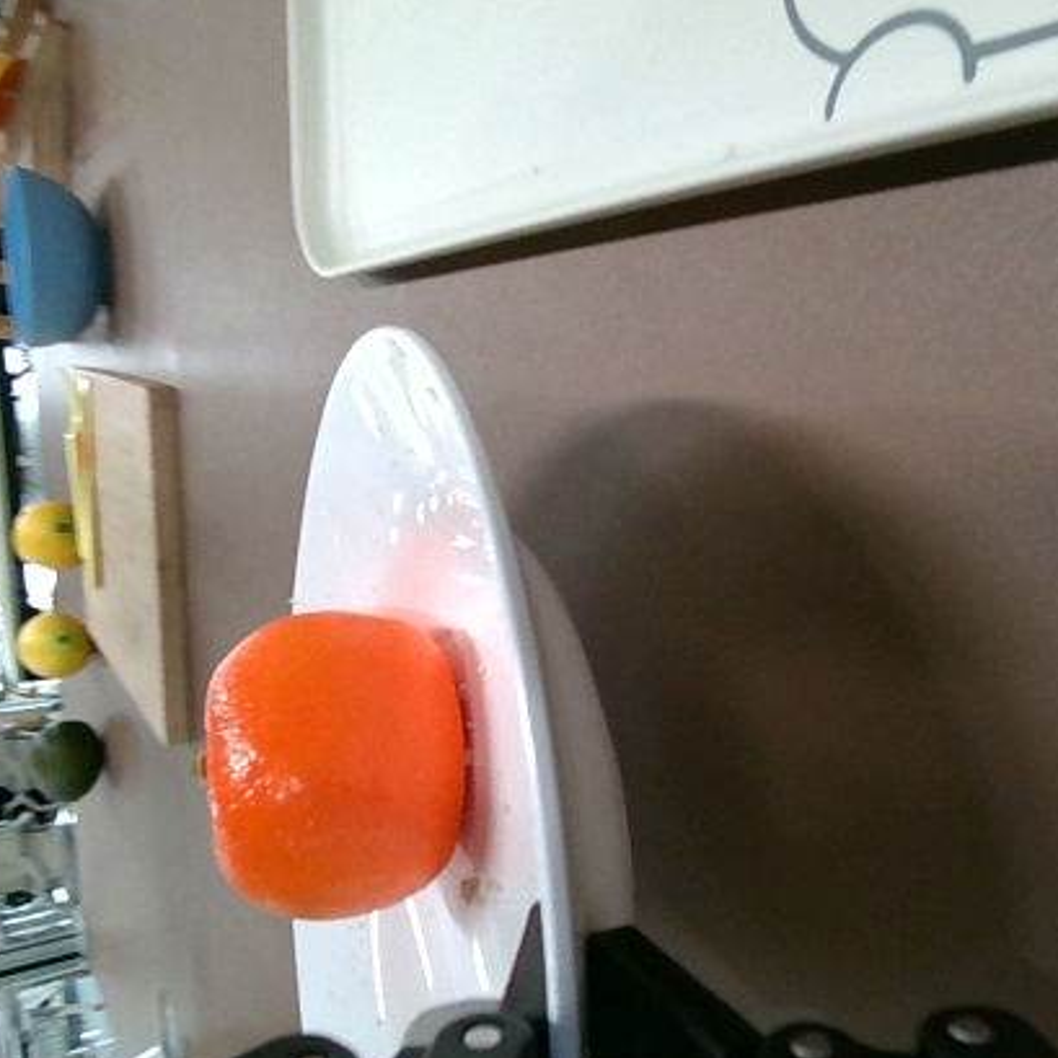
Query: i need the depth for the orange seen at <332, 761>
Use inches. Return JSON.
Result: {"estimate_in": 7.9}
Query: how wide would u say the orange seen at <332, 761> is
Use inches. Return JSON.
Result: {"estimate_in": 2.2}
